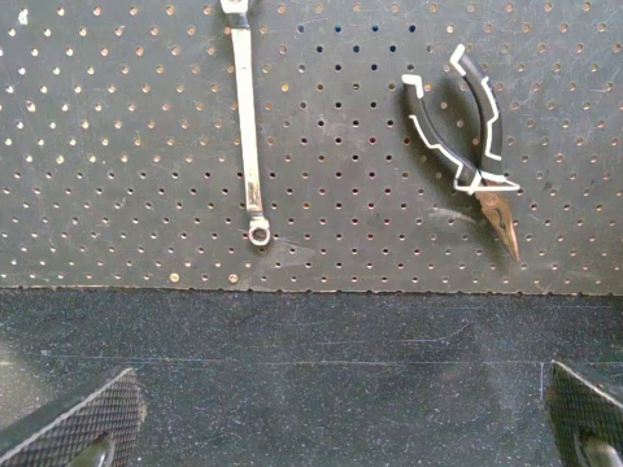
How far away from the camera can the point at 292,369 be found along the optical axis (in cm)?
29.4

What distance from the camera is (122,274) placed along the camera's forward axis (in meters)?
0.378

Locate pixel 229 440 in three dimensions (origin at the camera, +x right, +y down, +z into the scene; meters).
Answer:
(-0.048, 0.122, 0.250)

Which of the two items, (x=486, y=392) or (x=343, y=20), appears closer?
(x=486, y=392)

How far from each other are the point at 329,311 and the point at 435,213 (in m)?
0.118

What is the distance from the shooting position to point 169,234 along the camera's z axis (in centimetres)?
36.0

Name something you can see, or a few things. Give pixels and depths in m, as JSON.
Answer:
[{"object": "combination wrench", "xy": [245, 123], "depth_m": 0.317}, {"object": "pliers", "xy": [491, 131], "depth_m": 0.282}]

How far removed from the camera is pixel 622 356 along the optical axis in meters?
0.288

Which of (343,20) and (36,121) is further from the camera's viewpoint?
(36,121)

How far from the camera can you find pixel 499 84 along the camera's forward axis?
29.5 centimetres

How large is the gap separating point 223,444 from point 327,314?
0.419 feet

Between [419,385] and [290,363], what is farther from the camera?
[290,363]

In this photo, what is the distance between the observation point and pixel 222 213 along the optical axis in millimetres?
349

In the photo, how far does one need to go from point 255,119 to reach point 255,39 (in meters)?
0.056

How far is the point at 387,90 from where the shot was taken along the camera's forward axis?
0.993 ft

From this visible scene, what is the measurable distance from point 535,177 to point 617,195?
6.7 centimetres

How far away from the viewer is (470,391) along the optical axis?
271 millimetres

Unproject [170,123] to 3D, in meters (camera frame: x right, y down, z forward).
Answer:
(-0.107, -0.084, 0.326)
